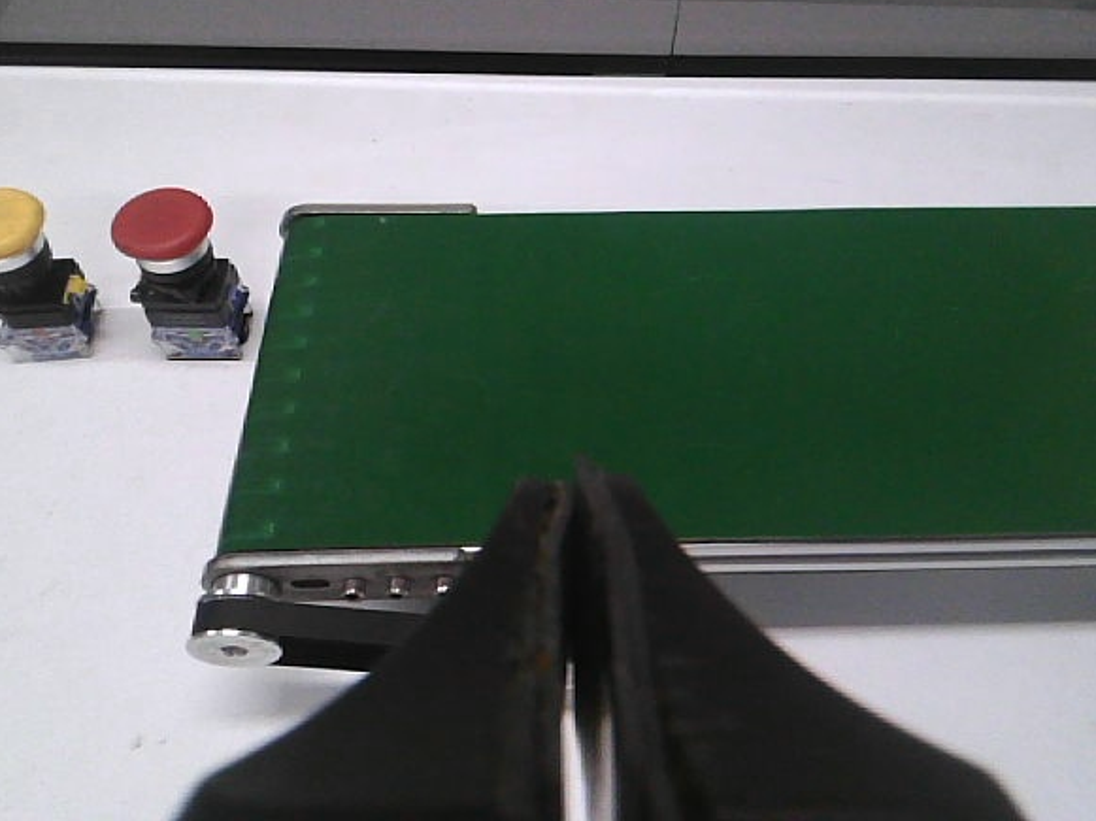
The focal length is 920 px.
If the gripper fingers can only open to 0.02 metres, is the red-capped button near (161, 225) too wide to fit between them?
Yep
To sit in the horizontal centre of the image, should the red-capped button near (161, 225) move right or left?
Right
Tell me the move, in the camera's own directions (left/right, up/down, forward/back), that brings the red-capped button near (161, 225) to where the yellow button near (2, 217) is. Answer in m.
0.062 metres left; 0.003 metres up; 0.001 metres forward
